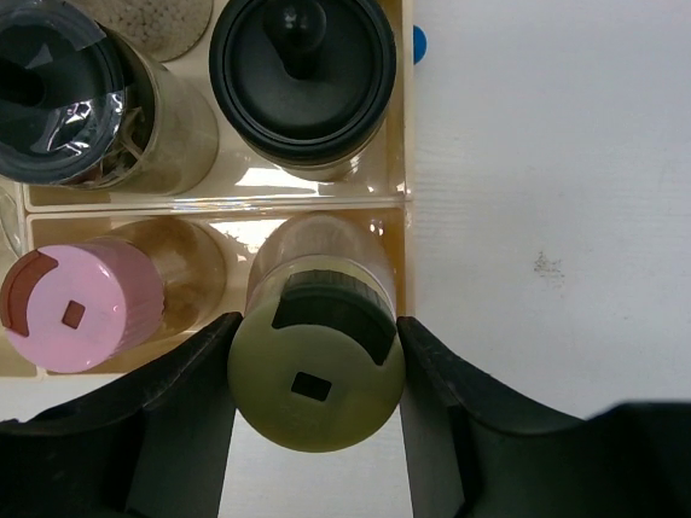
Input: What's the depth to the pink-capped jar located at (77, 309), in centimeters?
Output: 16.2
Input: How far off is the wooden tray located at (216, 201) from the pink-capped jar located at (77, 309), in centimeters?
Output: 6.9
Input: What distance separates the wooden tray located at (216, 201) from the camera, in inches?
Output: 7.9
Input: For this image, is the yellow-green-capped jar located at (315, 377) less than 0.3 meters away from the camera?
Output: Yes.
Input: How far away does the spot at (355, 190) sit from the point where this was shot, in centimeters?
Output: 26.2
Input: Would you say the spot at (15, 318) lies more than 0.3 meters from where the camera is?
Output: No.
